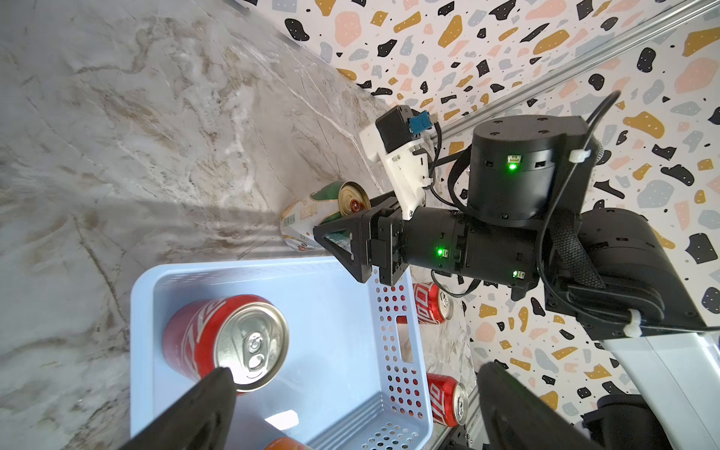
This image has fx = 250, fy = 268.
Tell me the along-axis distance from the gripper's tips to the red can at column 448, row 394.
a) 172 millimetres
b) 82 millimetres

a) 172 millimetres

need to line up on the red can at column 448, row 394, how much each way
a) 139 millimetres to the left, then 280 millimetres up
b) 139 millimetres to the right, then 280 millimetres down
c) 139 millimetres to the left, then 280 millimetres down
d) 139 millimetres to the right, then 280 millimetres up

b) 139 millimetres to the right, then 280 millimetres down

